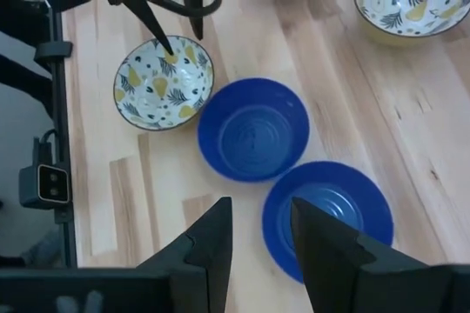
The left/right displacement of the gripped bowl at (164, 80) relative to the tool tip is 10 cm left.
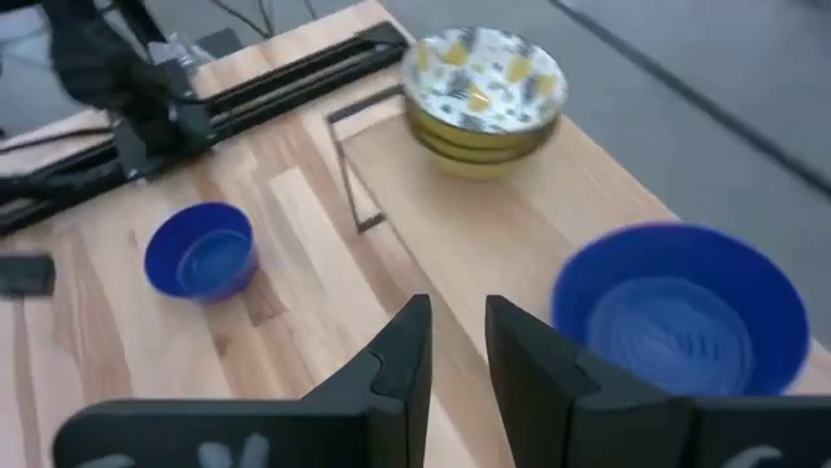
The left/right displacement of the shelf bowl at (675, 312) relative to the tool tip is 15 cm right.
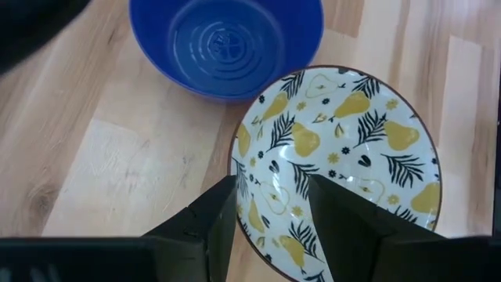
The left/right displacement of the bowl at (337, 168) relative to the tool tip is 5 cm right.
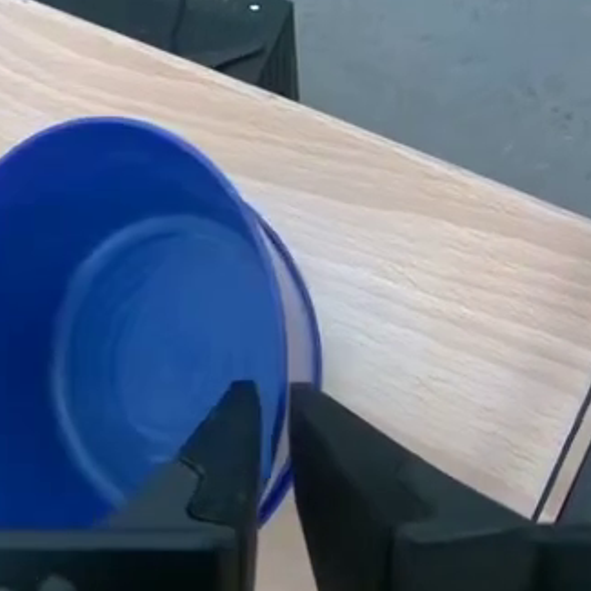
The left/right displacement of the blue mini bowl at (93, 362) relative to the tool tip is 4 cm left.
